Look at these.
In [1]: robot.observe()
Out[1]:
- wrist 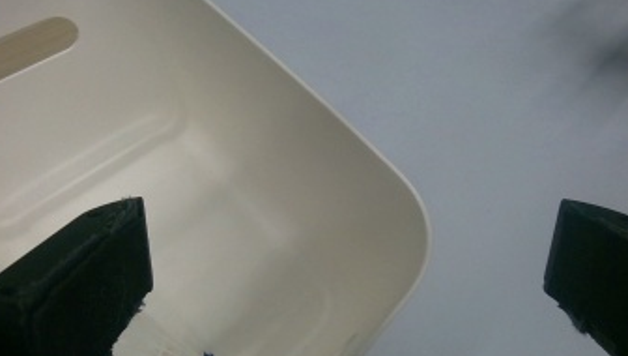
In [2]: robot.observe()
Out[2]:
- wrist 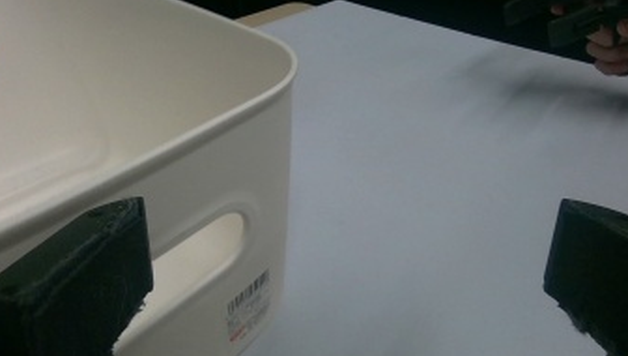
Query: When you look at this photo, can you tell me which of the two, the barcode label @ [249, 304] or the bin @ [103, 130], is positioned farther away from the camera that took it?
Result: bin
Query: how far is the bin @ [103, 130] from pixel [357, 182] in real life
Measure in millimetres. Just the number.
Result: 208
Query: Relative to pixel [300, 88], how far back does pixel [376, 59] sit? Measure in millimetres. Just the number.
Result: 81
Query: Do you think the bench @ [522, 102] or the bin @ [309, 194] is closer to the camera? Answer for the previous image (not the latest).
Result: bin
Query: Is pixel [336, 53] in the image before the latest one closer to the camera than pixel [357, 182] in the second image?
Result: nope
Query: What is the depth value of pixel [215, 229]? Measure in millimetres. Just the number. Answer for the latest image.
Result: 266
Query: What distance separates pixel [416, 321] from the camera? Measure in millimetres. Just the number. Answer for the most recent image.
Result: 231
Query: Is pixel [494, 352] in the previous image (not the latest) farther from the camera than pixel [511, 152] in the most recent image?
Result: nope
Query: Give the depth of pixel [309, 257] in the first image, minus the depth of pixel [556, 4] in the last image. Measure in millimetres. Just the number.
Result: -142
